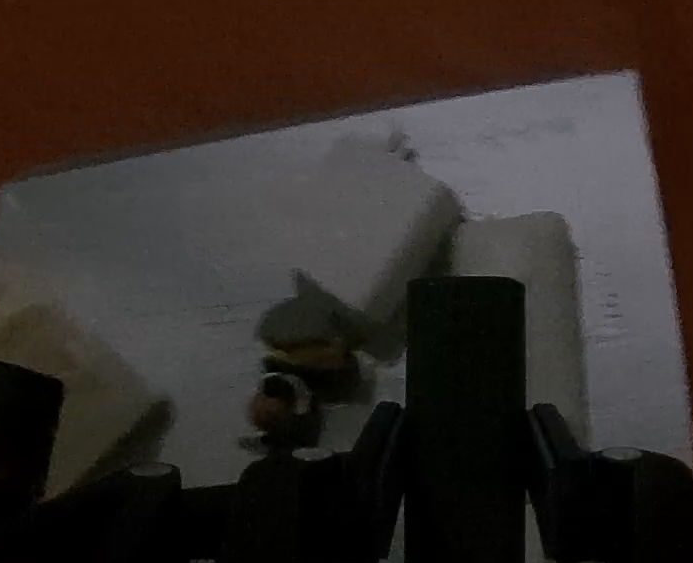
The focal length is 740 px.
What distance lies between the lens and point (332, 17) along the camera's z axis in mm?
358

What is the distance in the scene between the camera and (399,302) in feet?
0.89

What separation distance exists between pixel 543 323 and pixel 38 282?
0.25 metres

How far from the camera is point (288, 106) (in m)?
0.35

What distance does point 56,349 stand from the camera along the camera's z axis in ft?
0.89

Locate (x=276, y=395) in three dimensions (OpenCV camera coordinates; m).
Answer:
(-0.025, 0.040, 0.261)

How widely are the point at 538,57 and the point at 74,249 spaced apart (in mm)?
240

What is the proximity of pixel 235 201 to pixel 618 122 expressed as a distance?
166mm

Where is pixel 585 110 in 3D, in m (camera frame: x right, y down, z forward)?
(0.092, -0.067, 0.272)

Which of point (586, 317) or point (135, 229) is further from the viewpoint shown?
point (135, 229)

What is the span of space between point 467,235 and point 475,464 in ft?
0.47

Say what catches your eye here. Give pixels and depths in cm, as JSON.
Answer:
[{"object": "black bar", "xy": [465, 434], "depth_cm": 13.2}]

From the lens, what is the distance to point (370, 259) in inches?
10.09

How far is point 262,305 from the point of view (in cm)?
30.1

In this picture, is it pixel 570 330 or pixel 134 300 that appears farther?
pixel 134 300

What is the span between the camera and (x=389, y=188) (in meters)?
0.26

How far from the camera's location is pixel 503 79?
0.31 metres
